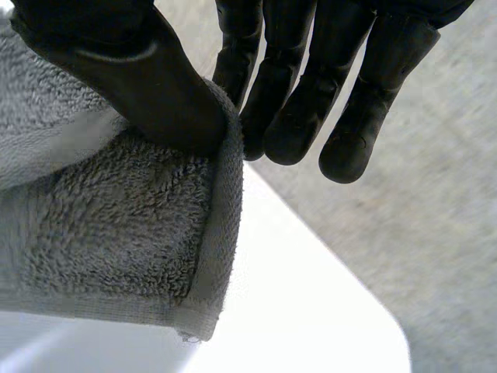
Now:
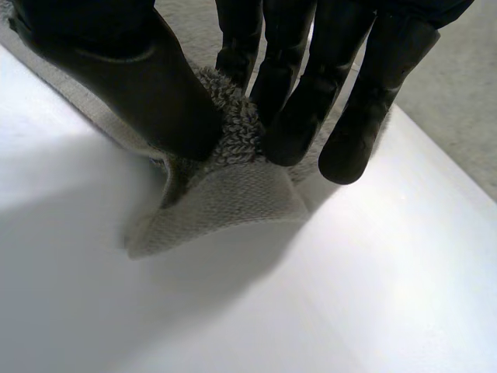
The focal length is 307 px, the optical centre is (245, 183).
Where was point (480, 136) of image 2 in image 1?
[340, 222]
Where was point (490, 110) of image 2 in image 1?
[345, 201]
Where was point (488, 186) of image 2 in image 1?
[350, 265]
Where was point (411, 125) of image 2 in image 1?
[284, 212]
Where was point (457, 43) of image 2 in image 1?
[314, 143]
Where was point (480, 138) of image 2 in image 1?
[340, 224]
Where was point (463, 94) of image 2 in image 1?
[324, 185]
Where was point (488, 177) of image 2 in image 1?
[350, 257]
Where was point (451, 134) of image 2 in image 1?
[319, 219]
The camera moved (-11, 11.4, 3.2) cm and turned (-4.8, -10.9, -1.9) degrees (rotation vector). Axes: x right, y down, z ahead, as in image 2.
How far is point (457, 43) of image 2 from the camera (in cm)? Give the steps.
In image 1: (314, 143)
Lens distortion: small
Without the rotation = (314, 143) rotated by (4.8, 10.9, 1.9) degrees = (382, 116)
Disparity in x = 382 - 457 = -75 px
Pixels from centre = 382 - 245 = 137 px
Depth = (focal length · move right - pixels from centre · move ahead) / disparity = (307 · (-11) - 137 · 3.2) / (-75) = (-3377 - 438.4) / (-75) = -3815.4 / (-75) = 50.9 cm
